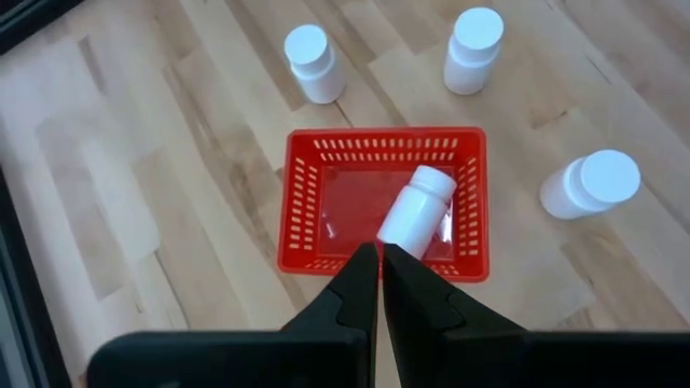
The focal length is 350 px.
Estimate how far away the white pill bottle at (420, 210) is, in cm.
27.1
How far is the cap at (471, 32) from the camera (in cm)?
26.1
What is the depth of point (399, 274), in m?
0.082
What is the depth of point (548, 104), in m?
0.309
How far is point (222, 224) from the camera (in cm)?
33.8
